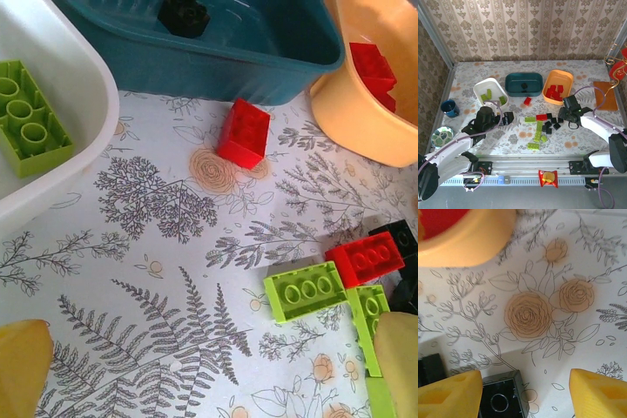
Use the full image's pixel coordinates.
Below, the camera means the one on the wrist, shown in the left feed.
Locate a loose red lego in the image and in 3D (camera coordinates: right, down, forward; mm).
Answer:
(243,133), at (26, -58, 261)

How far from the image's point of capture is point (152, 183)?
0.23 metres

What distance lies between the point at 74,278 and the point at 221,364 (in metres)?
0.10

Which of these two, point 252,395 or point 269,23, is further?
point 269,23

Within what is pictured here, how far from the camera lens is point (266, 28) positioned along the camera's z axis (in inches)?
14.29

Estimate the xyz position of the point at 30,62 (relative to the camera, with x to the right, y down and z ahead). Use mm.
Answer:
(-107, -88, 201)

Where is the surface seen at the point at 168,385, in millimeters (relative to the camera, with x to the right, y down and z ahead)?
(-22, 98, 185)

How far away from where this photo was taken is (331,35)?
0.997ft

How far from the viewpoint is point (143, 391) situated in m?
0.18

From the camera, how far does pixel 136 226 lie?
0.21m

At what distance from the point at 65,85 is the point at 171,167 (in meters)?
0.09

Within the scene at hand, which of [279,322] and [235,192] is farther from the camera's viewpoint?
[235,192]

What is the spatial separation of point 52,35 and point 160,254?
0.14 metres

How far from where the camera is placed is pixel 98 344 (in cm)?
17.8

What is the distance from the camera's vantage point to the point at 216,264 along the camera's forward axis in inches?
9.07

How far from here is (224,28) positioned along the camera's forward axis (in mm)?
338

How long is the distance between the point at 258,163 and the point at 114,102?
5.93 inches

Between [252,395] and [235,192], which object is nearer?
[252,395]
